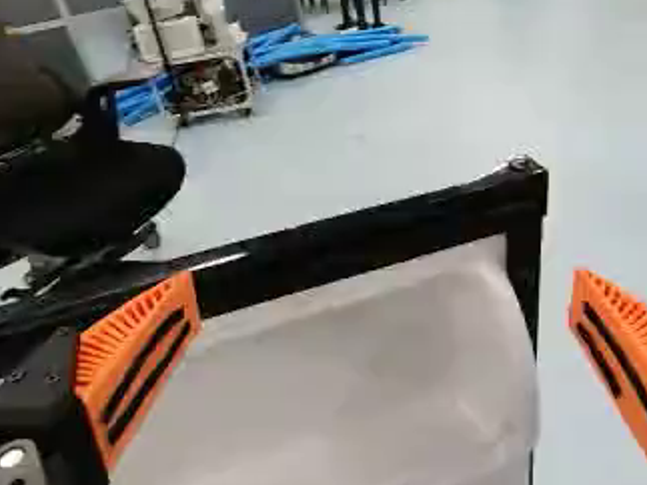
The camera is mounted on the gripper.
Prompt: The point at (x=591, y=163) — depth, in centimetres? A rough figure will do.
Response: I'd estimate 177 cm.

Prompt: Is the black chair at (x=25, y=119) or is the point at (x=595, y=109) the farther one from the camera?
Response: The point at (x=595, y=109), it's more distant.

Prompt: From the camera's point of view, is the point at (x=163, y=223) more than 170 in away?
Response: no

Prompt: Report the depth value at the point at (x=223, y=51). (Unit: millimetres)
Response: 2731 mm from the camera.

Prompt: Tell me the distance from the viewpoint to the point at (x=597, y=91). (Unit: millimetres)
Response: Depth: 2315 mm.

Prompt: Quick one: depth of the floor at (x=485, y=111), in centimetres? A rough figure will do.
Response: 237 cm or so.

